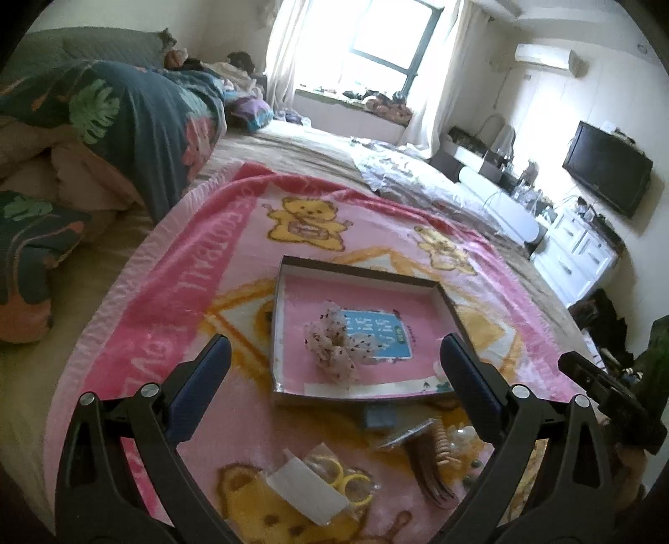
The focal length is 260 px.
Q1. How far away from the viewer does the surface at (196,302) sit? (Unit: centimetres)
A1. Around 32.3 cm

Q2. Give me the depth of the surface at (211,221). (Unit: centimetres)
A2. Around 46.2 cm

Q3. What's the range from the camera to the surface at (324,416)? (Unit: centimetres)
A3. Around 25.2 cm

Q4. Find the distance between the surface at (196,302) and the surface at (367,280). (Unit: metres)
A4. Around 0.279 m

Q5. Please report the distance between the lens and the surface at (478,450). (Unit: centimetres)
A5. Around 24.3 cm

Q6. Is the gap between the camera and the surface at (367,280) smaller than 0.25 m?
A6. No

